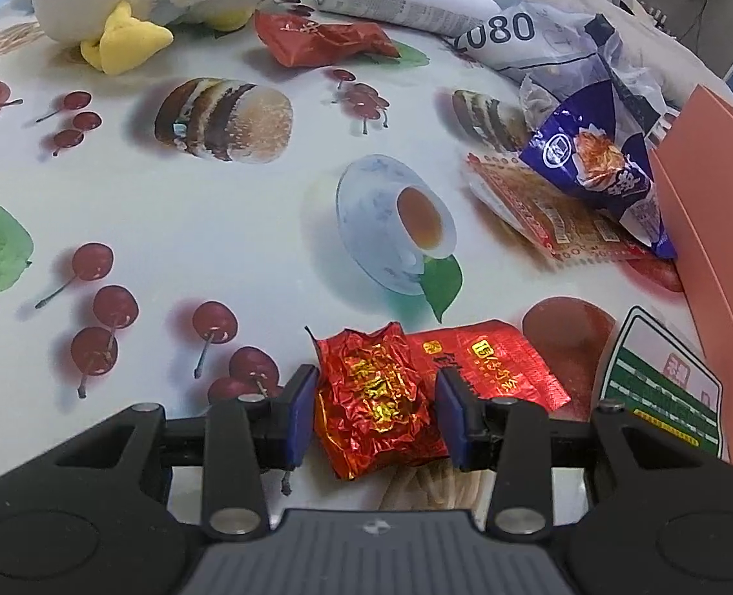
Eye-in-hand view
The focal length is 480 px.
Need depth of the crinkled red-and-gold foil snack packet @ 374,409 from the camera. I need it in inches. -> 5.7 inches
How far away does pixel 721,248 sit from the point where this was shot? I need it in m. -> 0.275 metres
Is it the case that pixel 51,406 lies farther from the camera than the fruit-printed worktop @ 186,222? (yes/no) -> no
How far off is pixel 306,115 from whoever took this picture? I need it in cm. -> 29.3 centimetres
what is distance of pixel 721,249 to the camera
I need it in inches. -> 10.8 inches
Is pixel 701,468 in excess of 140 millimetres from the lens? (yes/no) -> no
